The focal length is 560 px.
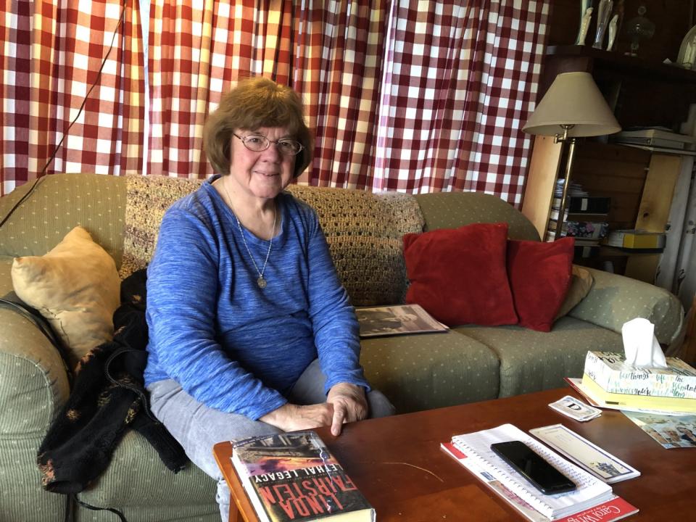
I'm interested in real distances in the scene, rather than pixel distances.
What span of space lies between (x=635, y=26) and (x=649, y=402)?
2.57 metres

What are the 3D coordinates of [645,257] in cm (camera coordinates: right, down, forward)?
(192, -2, 360)

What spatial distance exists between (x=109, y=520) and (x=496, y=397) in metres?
1.19

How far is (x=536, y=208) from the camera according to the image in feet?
9.89

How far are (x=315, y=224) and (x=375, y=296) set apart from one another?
0.78 meters

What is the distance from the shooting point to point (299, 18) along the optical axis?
2346 millimetres

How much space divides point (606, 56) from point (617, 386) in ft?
6.89

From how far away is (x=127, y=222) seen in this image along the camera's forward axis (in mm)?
1789

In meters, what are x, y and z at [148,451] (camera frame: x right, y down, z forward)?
(-0.44, 0.41, 1.21)

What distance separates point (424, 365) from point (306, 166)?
2.28 feet

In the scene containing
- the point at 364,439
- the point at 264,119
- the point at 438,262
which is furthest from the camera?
the point at 438,262

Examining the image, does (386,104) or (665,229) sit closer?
(386,104)

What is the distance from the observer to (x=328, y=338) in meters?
1.41

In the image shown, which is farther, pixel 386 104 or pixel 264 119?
pixel 386 104

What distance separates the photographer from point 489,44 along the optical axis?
281 cm

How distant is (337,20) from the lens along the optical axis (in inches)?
94.3

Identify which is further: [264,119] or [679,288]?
[679,288]

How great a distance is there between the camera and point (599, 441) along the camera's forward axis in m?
1.13

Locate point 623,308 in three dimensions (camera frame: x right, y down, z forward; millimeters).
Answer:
(1044, 180, 2115)

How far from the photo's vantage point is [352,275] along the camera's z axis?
2.14 m

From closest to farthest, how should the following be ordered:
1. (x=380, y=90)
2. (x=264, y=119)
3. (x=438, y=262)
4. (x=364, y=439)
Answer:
(x=364, y=439) → (x=264, y=119) → (x=438, y=262) → (x=380, y=90)

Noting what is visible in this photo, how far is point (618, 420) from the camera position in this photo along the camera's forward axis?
1239mm

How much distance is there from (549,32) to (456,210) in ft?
4.44
